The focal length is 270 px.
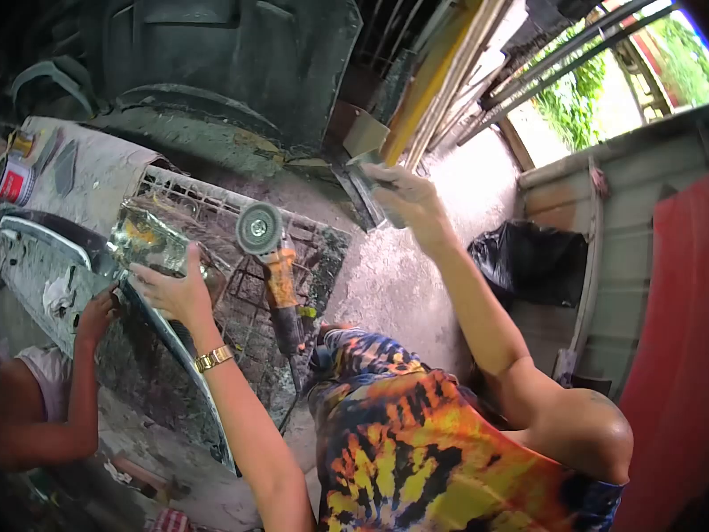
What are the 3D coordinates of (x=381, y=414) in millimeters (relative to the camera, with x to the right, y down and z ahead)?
(36, 193, 315)

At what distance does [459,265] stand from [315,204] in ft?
4.023

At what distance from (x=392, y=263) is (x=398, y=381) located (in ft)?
3.798

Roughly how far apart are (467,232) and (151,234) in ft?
5.508

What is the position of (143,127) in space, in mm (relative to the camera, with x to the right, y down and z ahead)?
(-1432, -956, 1243)

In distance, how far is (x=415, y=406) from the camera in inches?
10.96

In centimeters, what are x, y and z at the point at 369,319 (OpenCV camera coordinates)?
(8.3, 28.9, 144.4)

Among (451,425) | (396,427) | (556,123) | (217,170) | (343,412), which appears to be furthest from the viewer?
(556,123)

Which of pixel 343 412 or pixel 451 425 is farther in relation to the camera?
pixel 343 412

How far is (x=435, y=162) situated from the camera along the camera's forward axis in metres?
1.602

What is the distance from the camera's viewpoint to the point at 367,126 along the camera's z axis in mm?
1174

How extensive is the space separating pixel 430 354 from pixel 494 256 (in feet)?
2.367

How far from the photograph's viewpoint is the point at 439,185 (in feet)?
5.320

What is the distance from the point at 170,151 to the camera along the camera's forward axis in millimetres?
1257

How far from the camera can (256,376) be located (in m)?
0.522

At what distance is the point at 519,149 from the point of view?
5.475 ft

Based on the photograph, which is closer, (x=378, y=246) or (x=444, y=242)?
(x=444, y=242)

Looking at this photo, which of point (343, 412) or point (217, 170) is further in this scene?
point (217, 170)

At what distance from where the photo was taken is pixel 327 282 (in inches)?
21.59

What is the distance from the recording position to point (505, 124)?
1707 mm

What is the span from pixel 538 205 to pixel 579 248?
67.4 cm

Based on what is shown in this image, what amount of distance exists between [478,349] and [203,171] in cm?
154.9

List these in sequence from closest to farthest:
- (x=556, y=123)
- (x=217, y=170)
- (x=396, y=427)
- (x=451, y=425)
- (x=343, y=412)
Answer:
(x=451, y=425), (x=396, y=427), (x=343, y=412), (x=217, y=170), (x=556, y=123)
